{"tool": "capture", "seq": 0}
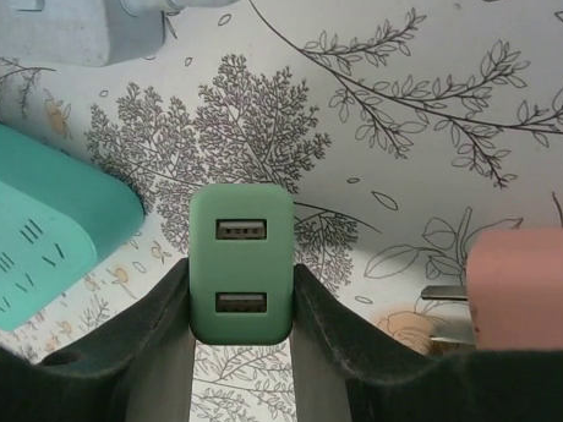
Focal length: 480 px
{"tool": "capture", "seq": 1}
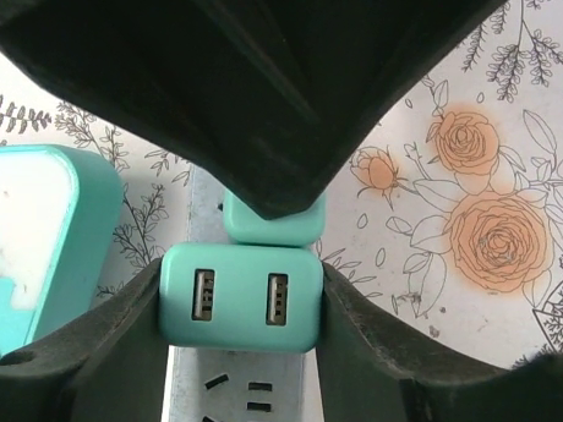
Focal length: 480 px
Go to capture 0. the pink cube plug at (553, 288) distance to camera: 4.0 inches
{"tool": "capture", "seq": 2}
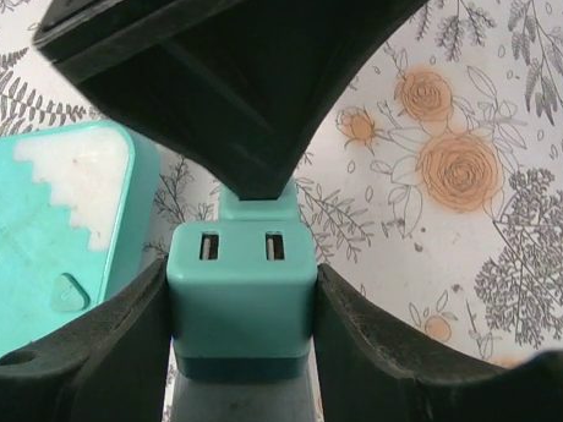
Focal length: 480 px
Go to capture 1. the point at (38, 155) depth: 5.5 inches
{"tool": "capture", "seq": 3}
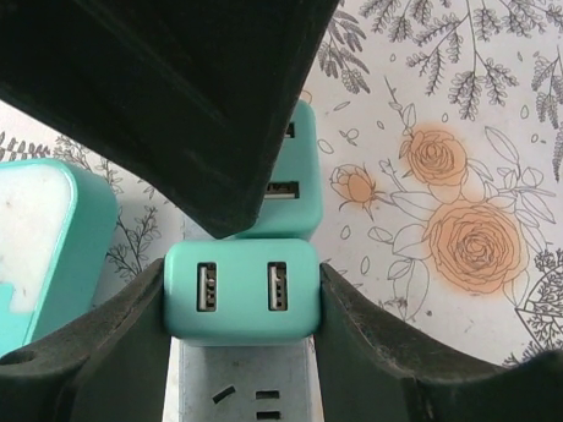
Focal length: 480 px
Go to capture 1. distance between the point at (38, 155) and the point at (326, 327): 3.9 inches
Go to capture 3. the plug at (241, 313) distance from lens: 4.7 inches
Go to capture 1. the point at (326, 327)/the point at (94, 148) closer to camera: The point at (326, 327)
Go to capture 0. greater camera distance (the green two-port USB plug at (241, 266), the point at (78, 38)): The point at (78, 38)
